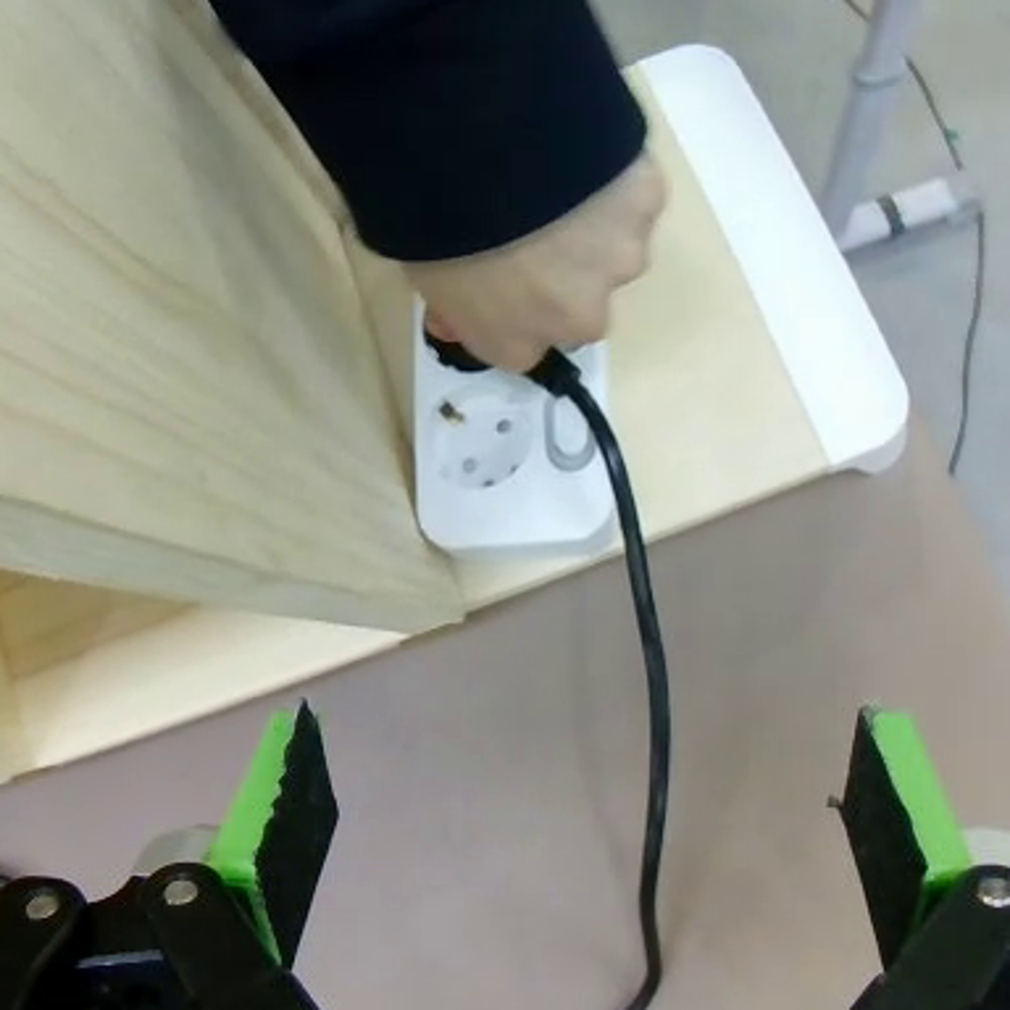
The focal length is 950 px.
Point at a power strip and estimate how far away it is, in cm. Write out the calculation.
Location: (493, 440)
Endpoints: (413, 431), (584, 427)
Apparent size = sqrt((584 - 413)^2 + (431 - 427)^2) = 171 px
Actual size ≈ 6.1 cm
Depth = focal length * actual size / apparent size = 950 * 6.1 / 171 = 33.9 cm
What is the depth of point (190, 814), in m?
0.407
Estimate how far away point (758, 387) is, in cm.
36.2
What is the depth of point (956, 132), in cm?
142.2
